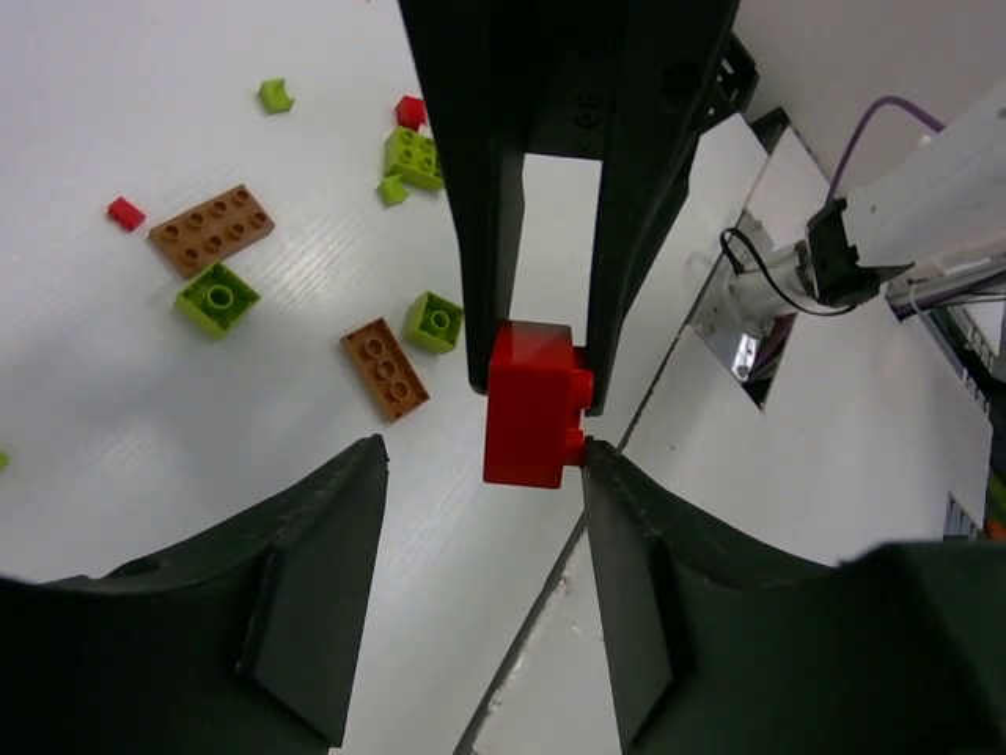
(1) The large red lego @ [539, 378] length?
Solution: 4.1 cm.
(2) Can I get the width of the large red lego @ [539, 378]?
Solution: 2.3 cm.
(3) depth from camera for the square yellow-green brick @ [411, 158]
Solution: 43.8 cm.
